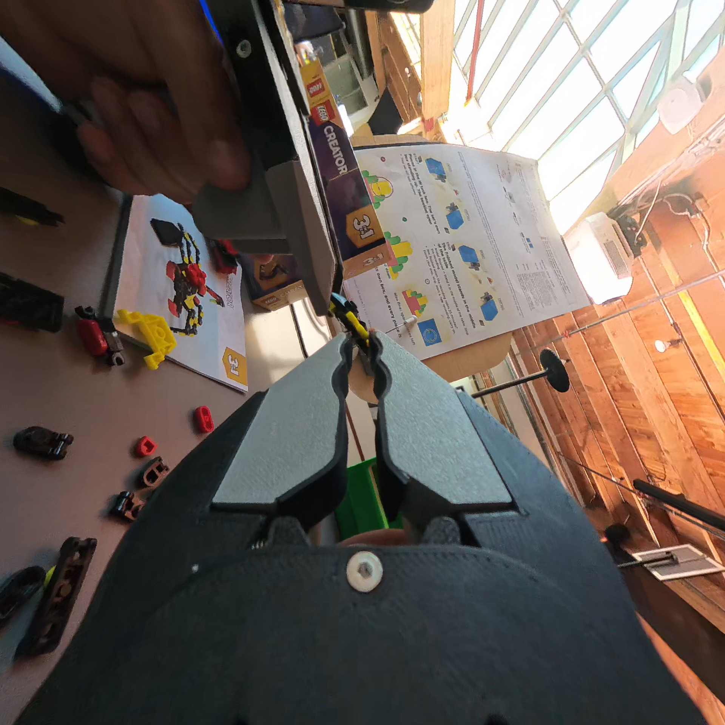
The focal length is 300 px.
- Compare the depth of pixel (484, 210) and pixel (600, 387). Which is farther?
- Pixel (600, 387) lies farther out.
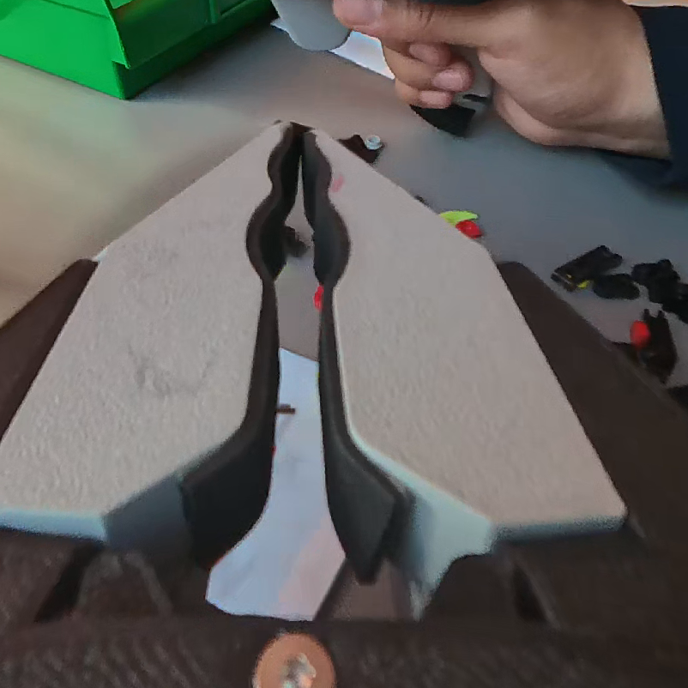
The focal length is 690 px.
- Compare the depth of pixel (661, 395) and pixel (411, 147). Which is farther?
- Pixel (411, 147) lies farther out.
